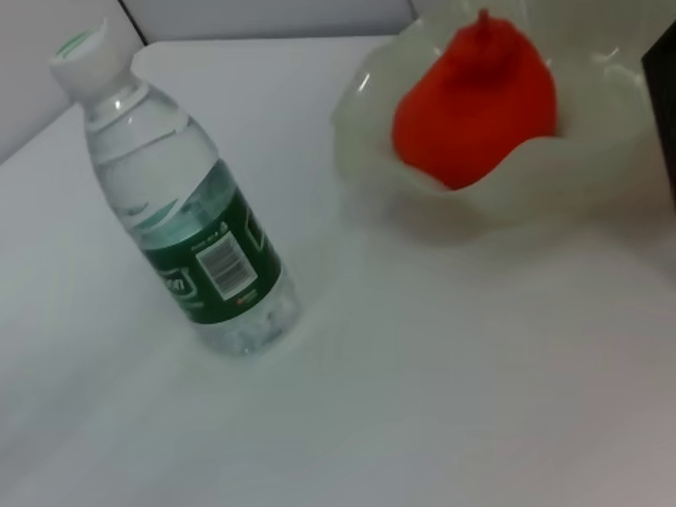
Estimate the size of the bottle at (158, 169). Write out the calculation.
True size ≈ 18.0 cm
Endpoints: (81, 34), (261, 348)
Size in pixels = sqrt((261 - 81)^2 + (348 - 34)^2) = 362 px
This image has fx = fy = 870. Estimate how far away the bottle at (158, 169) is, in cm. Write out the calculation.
Distance from the camera = focal length * true size / size in pixels = 870 * 18.0 / 362 = 43.3 cm
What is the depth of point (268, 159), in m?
0.63
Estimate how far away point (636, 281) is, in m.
0.38
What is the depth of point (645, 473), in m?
0.31
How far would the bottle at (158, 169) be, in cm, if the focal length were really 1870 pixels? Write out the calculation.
Distance from the camera = focal length * true size / size in pixels = 1870 * 18.0 / 362 = 93.0 cm
